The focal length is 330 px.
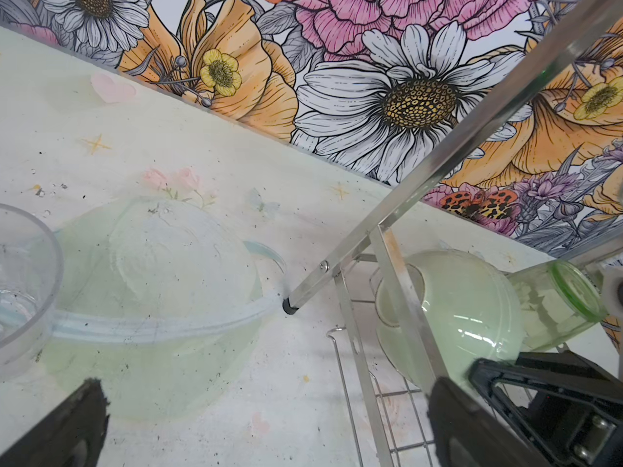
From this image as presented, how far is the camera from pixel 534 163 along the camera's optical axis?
0.605m

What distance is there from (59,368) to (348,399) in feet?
0.812

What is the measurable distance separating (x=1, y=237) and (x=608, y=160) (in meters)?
0.812

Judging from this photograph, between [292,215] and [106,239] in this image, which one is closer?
[106,239]

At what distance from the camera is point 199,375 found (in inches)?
10.56

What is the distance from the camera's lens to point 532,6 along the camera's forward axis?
16.26 inches

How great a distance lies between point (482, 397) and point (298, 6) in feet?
1.333

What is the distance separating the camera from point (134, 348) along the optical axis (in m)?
0.251

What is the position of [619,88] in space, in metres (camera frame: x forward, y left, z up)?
(0.507, -0.422, 0.191)

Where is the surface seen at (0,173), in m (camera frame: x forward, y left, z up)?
(0.255, 0.274, 0.049)

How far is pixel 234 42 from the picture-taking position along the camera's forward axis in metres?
0.406

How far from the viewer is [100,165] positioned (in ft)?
1.017

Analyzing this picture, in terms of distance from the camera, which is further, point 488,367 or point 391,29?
point 391,29

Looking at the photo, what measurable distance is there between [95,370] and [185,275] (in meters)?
0.101

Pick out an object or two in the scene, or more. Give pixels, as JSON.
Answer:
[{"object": "shiny steel wire dish rack", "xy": [350, 253]}]

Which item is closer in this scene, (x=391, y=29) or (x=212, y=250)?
(x=212, y=250)

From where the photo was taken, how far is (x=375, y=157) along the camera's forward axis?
1.870 feet

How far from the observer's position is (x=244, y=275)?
1.112 feet
